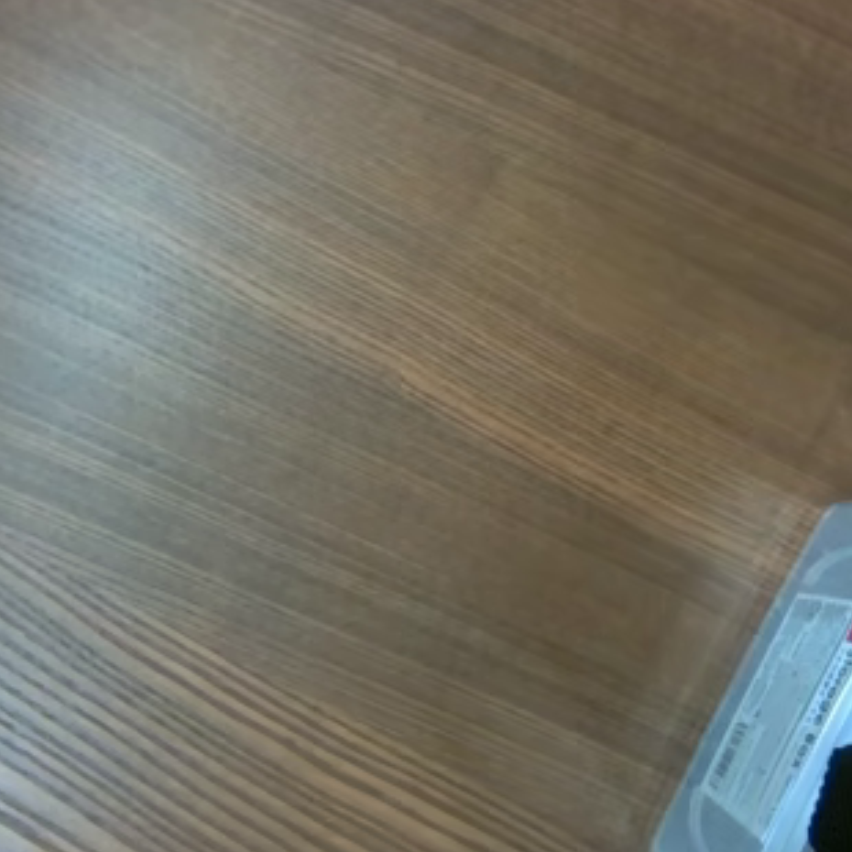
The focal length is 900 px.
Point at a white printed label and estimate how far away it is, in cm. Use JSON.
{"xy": [814, 652], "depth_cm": 29.8}
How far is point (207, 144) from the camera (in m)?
0.345
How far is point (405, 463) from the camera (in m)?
0.347
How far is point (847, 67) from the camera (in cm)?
35.7
